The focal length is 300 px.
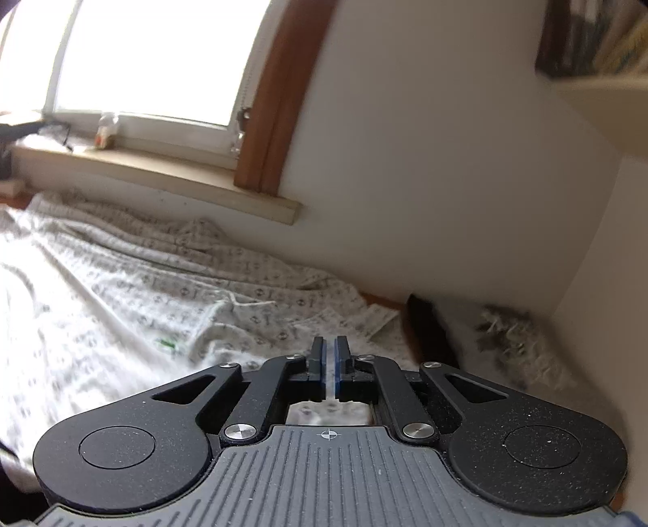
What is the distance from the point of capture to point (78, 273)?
30.3 centimetres

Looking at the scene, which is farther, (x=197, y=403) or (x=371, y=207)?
(x=371, y=207)

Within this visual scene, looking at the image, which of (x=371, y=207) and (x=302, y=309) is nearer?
(x=302, y=309)

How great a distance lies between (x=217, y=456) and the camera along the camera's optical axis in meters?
0.050

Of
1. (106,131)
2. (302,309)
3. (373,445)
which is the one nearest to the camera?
(373,445)

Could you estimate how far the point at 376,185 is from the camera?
0.449 meters

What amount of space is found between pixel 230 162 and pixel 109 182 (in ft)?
0.797

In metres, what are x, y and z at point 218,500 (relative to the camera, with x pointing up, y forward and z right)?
(-0.037, 0.038, -0.018)

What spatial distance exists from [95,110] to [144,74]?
0.487 feet

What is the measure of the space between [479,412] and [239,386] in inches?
2.51

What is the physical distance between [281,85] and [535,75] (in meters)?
0.420

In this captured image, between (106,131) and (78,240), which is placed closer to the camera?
(78,240)

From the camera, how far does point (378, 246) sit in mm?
489

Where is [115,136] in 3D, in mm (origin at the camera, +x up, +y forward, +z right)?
(283, 483, -446)

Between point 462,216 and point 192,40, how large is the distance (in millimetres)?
627

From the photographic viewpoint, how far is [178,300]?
0.329 metres

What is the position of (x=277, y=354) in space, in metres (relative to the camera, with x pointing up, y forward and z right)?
(-0.084, 0.312, -0.054)

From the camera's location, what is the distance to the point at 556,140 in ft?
1.298

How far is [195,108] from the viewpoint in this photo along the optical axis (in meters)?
0.520

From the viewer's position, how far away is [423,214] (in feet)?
1.530

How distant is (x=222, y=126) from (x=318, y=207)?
273mm

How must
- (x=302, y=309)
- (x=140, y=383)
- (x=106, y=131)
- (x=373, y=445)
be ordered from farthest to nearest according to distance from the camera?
(x=106, y=131) > (x=302, y=309) > (x=140, y=383) > (x=373, y=445)

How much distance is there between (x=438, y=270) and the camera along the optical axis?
0.505 metres
